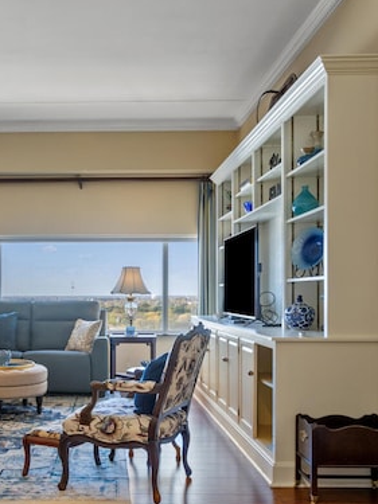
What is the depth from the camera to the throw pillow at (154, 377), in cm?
389.1
